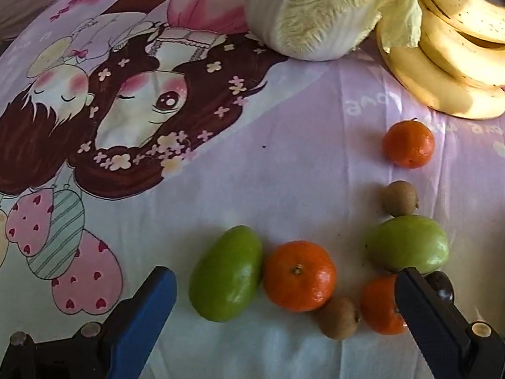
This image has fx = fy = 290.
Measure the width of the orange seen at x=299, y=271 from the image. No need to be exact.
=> 4 cm
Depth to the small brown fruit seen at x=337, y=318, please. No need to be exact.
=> 14 cm
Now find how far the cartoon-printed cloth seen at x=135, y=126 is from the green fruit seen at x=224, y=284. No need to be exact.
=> 15 cm
